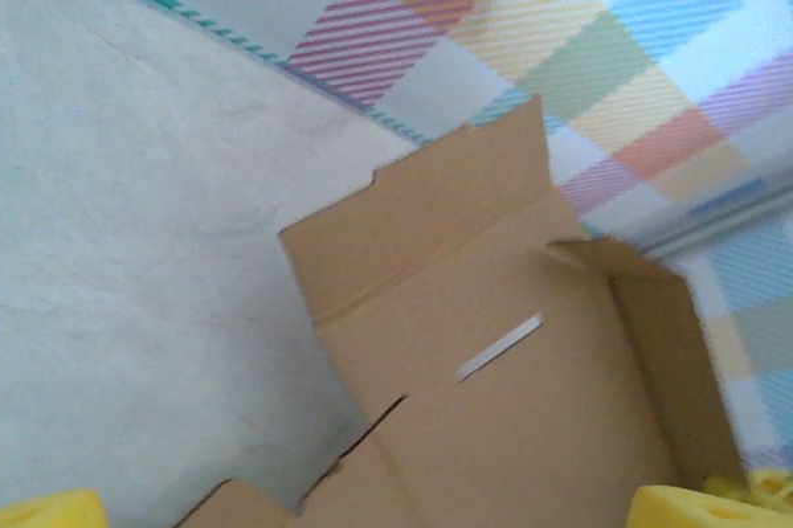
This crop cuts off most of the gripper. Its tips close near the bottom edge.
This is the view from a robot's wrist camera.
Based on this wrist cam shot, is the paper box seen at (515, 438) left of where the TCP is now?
Nope
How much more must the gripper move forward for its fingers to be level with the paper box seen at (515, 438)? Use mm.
The paper box seen at (515, 438): 148 millimetres.
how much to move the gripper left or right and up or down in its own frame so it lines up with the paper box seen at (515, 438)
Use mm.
It's 80 millimetres right and 103 millimetres down in the gripper's frame.
